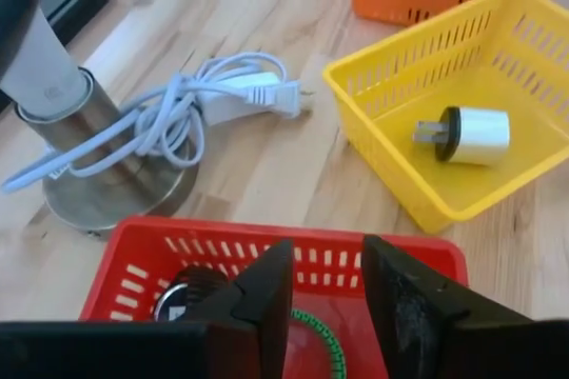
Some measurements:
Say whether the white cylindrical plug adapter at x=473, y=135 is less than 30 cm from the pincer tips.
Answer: yes
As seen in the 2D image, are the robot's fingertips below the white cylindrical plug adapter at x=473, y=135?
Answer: yes
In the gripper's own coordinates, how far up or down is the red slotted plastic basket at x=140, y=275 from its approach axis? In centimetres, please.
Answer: down by 3.7
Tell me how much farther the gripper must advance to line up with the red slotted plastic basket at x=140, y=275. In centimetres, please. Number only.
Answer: 4.3
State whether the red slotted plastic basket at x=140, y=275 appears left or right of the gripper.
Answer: left
